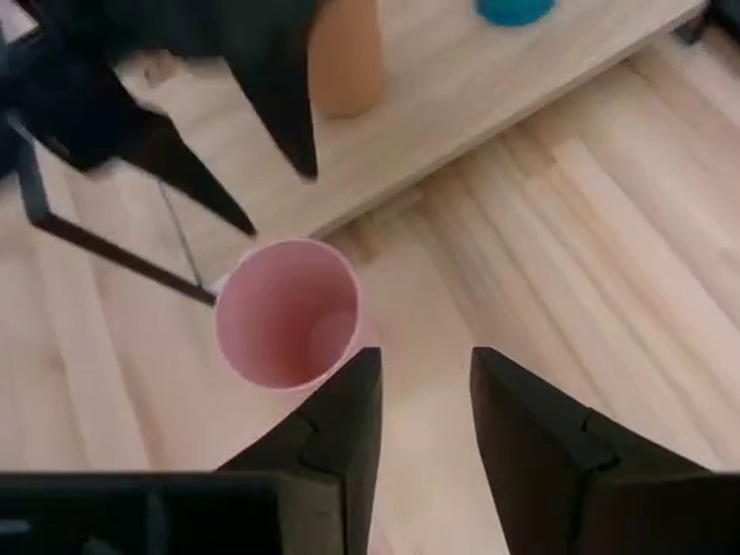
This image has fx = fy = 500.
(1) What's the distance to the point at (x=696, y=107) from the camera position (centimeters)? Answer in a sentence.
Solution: It's roughly 35.4 cm from the lens.
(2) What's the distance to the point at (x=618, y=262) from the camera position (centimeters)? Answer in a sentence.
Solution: It's roughly 33.4 cm from the lens.
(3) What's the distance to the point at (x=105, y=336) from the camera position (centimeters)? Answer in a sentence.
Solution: It's roughly 41.4 cm from the lens.
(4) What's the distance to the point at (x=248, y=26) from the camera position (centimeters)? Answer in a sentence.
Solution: It's roughly 16.4 cm from the lens.
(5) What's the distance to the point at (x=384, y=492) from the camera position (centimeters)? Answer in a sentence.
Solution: It's roughly 32.5 cm from the lens.
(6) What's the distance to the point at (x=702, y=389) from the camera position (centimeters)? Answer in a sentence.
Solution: It's roughly 29.8 cm from the lens.
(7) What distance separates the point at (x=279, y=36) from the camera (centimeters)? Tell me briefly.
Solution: 17.2 cm, roughly.
